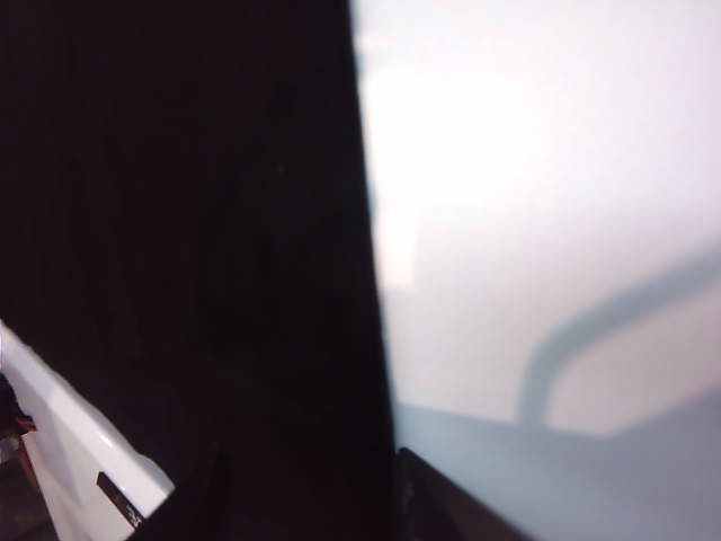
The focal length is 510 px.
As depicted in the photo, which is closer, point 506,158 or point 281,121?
point 506,158

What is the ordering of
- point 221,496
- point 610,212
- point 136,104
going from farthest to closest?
1. point 136,104
2. point 221,496
3. point 610,212

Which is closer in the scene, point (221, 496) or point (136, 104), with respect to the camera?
point (221, 496)

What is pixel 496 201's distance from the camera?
2.80 inches

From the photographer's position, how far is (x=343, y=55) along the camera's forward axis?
8.0 cm

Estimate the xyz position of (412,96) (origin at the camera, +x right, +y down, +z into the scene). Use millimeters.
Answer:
(7, -25, 73)

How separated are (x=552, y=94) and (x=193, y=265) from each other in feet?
0.336

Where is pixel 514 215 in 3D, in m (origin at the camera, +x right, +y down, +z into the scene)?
(0.020, -0.007, 0.071)

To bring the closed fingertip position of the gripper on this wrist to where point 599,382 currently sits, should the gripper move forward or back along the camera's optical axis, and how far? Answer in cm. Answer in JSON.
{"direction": "back", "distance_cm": 2.5}

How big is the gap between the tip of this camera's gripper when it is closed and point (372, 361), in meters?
0.022

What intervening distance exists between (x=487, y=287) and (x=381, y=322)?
2.6 centimetres

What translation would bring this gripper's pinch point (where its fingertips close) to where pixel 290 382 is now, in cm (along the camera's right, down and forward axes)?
(-1.0, -0.9, 2.9)

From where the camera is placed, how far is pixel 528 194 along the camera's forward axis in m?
0.068

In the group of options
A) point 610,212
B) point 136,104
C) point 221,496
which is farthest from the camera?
point 136,104

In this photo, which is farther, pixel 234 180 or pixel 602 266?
pixel 234 180

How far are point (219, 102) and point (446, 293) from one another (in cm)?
6.1

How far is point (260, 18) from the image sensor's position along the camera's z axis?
0.292 feet

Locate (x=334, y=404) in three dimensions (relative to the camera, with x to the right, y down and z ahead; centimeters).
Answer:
(-0.7, 3.1, 11.6)

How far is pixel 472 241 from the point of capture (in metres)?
0.076

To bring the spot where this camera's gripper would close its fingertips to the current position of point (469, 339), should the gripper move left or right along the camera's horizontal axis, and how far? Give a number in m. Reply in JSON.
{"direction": "right", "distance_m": 0.025}

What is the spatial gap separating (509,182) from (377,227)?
0.026 m

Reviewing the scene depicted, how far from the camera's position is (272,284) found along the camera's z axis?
0.115 meters

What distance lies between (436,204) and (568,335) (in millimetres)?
26

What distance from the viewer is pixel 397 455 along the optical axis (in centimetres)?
10.7

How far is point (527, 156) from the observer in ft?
0.217

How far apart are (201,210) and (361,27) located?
6.5 centimetres

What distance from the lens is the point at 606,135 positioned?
6.0 cm
